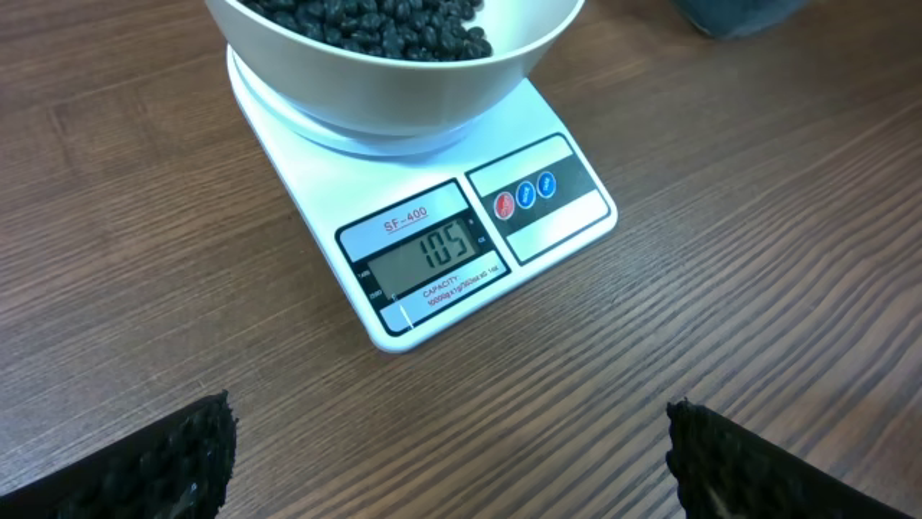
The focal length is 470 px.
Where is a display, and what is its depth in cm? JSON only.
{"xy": [424, 258], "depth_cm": 22.0}
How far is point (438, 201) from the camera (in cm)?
23.1
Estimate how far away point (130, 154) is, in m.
0.23
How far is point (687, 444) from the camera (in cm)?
9.4
